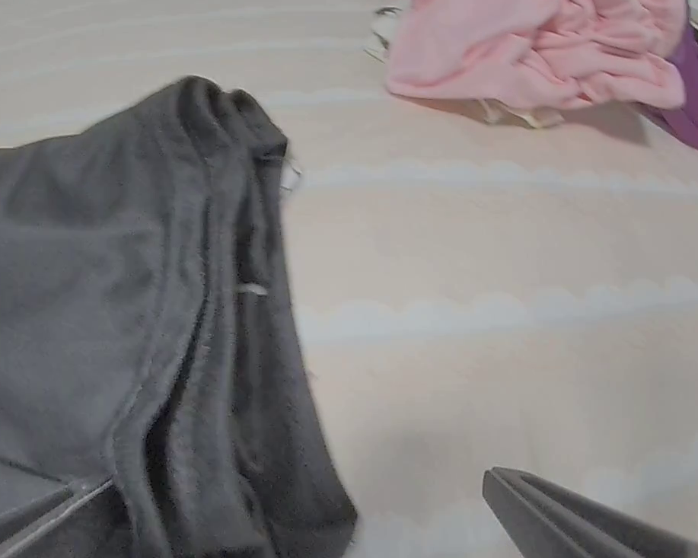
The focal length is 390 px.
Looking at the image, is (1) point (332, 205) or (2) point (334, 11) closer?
(1) point (332, 205)

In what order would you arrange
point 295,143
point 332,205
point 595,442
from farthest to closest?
1. point 295,143
2. point 332,205
3. point 595,442

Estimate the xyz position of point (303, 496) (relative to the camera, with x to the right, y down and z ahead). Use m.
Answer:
(-0.012, 0.061, 0.102)

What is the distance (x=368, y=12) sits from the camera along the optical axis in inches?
12.44

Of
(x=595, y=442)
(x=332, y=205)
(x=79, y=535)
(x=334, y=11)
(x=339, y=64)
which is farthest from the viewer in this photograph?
(x=334, y=11)

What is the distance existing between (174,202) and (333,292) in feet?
0.227

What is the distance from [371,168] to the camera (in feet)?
0.638

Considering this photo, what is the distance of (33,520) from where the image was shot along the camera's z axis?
0.175 ft

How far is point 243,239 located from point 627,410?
0.539 ft

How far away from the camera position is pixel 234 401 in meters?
0.112

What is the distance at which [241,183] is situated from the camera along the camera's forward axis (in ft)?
0.464

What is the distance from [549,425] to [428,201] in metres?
0.109

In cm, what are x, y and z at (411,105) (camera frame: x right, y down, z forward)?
(4.0, -10.5, 23.0)

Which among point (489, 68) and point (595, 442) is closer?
point (595, 442)

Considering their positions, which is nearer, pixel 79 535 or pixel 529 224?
pixel 79 535

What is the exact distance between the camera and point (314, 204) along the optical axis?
6.96 inches

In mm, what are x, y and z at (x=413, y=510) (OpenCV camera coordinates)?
(22, 71, 112)

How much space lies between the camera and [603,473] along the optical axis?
124 mm

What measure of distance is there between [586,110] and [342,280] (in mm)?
243

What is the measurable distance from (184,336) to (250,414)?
0.031 metres

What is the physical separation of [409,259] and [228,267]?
7.5 cm

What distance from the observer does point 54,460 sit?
92mm

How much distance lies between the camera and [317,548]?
0.095 metres
